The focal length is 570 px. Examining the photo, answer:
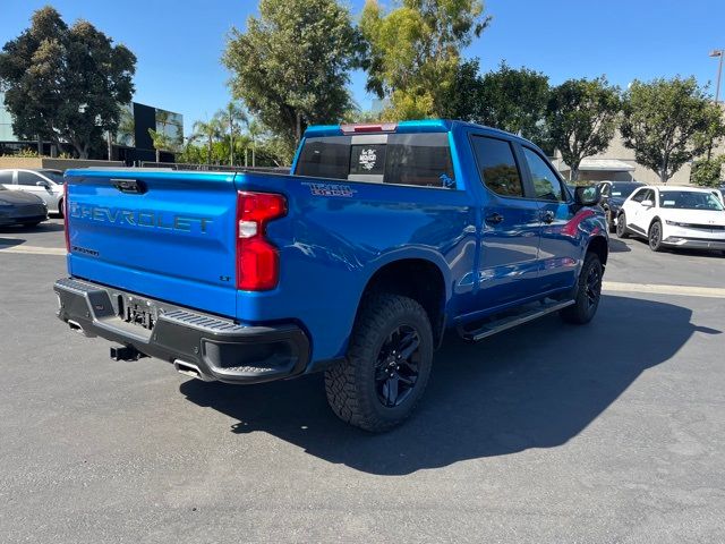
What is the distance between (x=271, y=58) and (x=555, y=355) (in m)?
21.2

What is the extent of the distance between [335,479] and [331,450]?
33cm

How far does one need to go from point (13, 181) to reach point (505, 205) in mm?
15983

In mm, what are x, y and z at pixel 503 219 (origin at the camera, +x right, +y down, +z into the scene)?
(1122, -419, 4516)

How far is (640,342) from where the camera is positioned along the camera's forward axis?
5.93 meters

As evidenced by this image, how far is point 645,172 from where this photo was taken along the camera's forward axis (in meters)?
49.3

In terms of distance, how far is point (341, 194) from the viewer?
3043 mm

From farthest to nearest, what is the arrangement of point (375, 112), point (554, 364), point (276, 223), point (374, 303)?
point (375, 112)
point (554, 364)
point (374, 303)
point (276, 223)

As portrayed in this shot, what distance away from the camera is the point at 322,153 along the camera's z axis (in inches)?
203

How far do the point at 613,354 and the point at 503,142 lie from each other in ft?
7.78

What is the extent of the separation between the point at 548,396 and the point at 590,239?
2.54m

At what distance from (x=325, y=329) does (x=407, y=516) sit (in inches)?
40.1

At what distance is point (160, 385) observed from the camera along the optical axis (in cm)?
439

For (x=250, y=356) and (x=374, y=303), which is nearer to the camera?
(x=250, y=356)

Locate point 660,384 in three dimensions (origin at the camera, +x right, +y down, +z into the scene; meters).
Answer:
(2.47, 0.93, 4.70)

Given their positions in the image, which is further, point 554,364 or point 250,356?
point 554,364

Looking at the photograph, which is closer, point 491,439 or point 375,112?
point 491,439

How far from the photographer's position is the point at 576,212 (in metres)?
5.87

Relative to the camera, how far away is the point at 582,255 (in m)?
6.11

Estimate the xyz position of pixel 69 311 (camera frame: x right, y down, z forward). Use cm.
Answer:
(-190, 25, 368)

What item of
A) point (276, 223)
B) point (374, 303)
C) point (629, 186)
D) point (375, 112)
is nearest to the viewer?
point (276, 223)

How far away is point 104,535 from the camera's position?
2.56m

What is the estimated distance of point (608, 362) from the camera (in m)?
5.26
